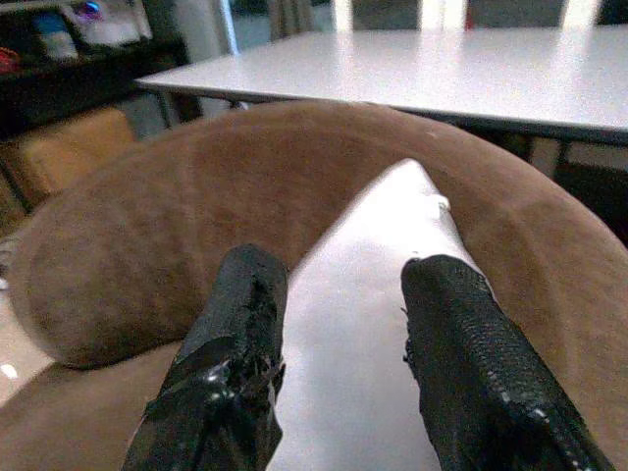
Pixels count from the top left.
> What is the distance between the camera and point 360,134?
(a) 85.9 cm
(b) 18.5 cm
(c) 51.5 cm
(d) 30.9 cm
c
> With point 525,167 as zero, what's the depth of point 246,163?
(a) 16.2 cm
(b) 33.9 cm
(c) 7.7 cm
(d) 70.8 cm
a
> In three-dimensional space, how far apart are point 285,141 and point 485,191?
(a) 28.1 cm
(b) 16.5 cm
a
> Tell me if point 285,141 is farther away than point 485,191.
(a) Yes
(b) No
a
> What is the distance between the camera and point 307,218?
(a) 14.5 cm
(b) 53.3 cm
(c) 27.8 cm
b
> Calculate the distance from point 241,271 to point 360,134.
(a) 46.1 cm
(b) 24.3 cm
a
